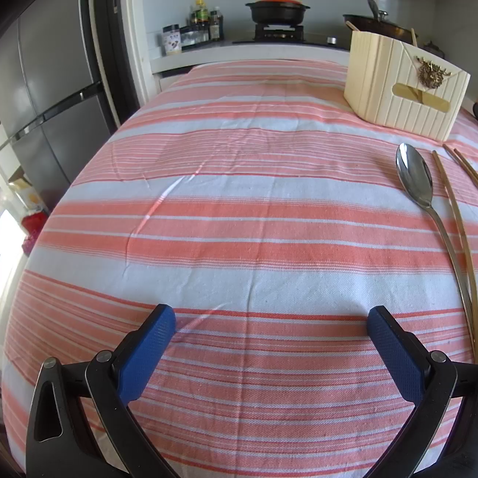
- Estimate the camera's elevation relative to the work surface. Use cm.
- 11.0 cm
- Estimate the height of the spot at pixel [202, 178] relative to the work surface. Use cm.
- 0.0 cm
